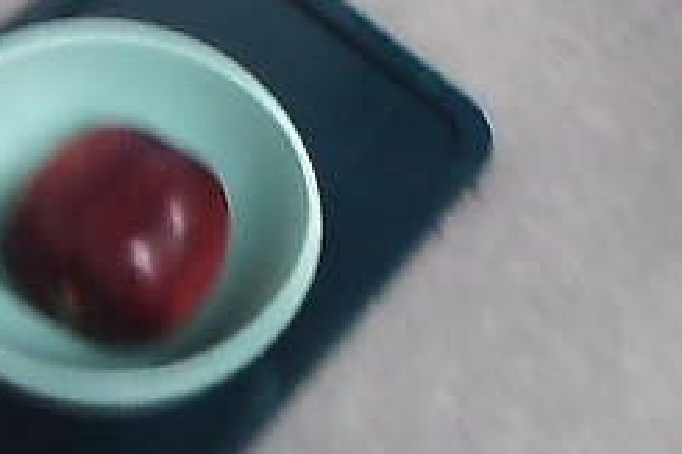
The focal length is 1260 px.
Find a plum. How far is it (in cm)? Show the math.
Position in the image: (118, 232)
Edge pixels: (28, 181), (212, 291)
Apparent size = √((212 - 28)² + (291 - 181)²) = 214 px
Actual size ≈ 6.4 cm
Depth = focal length · actual size / apparent size = 1260 · 6.4 / 214 = 37.7 cm
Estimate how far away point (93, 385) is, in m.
0.350
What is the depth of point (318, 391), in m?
0.420
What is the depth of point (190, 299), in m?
0.387
